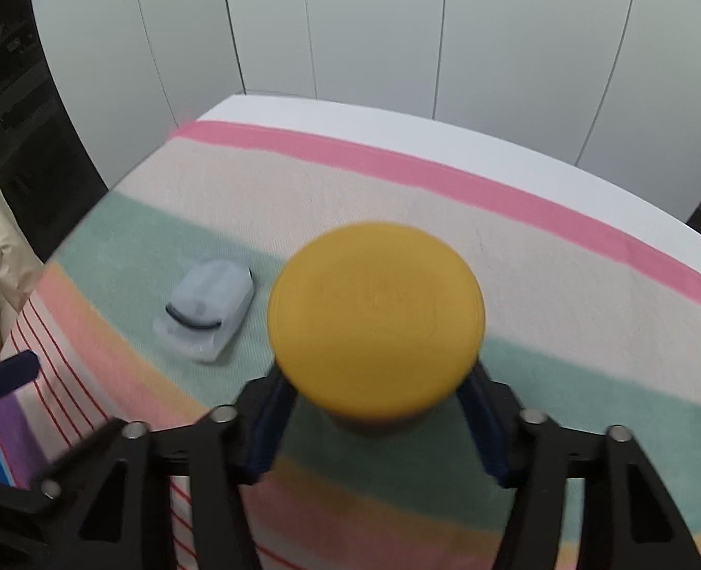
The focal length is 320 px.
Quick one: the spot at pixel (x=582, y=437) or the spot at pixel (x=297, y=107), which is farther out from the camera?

The spot at pixel (x=297, y=107), I'd say.

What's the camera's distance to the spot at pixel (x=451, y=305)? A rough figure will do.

About 3 inches.

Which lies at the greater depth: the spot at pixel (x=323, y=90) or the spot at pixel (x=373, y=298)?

I think the spot at pixel (x=323, y=90).

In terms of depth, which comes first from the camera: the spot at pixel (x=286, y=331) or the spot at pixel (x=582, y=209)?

Closer: the spot at pixel (x=286, y=331)

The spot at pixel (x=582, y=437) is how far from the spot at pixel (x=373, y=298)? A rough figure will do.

3 inches or so.

